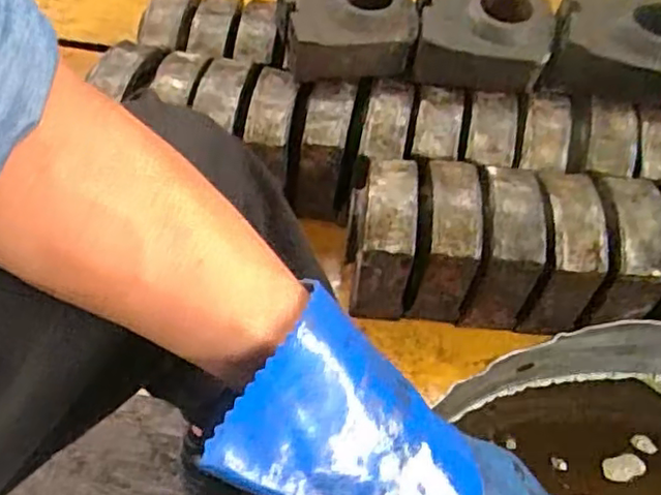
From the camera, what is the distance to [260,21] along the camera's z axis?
1090mm

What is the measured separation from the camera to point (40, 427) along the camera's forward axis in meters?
0.362

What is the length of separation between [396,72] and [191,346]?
0.789m

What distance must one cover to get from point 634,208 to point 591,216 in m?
0.053

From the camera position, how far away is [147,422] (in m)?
0.826

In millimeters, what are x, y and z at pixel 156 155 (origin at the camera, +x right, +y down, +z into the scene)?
(-82, -43, 310)

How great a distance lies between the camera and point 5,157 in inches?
10.69

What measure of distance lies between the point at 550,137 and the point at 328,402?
0.768m

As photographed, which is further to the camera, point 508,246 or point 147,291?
point 508,246

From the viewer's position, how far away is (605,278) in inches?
33.64

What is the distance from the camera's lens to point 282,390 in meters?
0.279

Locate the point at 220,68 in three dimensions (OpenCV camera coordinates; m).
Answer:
(-0.168, -0.271, 1.019)

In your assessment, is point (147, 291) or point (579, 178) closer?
point (147, 291)

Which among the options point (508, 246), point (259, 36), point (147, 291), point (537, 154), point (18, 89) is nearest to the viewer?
point (18, 89)

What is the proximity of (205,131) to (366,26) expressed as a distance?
0.641m

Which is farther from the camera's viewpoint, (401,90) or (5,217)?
(401,90)

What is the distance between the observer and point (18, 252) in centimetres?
29.6

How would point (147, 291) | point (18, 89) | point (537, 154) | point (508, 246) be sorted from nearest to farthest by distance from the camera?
point (18, 89) → point (147, 291) → point (508, 246) → point (537, 154)

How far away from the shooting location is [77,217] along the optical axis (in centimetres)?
28.1

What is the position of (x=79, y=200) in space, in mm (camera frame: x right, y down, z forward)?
(-108, -20, 280)

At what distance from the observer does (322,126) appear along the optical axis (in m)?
0.950

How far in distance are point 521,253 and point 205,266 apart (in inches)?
23.97
